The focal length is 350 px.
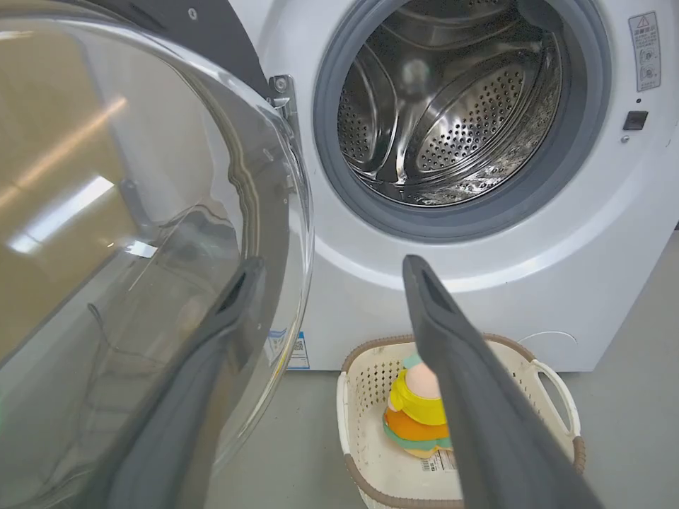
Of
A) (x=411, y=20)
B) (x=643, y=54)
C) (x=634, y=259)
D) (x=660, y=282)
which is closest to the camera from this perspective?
(x=643, y=54)

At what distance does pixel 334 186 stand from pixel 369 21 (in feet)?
0.644

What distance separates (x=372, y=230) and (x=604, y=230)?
0.315 meters

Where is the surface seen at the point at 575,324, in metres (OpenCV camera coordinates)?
(0.388, 0.116, 0.562)

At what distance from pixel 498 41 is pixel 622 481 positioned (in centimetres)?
80.5

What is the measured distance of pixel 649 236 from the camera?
1.498ft

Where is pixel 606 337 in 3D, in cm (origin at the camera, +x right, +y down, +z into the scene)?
(45.4, 14.3, 57.6)

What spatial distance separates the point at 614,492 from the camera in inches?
19.67

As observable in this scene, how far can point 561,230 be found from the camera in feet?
1.577

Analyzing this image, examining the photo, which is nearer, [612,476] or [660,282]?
[612,476]

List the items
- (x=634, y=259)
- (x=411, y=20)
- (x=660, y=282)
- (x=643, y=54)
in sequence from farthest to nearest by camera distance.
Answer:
(x=660, y=282) → (x=411, y=20) → (x=634, y=259) → (x=643, y=54)

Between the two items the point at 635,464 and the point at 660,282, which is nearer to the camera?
the point at 635,464

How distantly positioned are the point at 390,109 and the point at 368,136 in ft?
0.260

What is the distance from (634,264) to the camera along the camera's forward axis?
48.6cm

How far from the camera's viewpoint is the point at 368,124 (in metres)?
0.792

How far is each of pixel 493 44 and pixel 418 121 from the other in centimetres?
20.7

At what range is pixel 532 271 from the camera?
1.659 feet

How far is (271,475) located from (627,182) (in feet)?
2.225

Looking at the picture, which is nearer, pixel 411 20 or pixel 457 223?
pixel 457 223

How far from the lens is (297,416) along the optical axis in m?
0.647

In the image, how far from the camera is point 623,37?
34.1cm

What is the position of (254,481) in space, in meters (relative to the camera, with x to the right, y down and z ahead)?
(-0.139, 0.369, 0.561)

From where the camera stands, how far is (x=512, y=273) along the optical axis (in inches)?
20.39
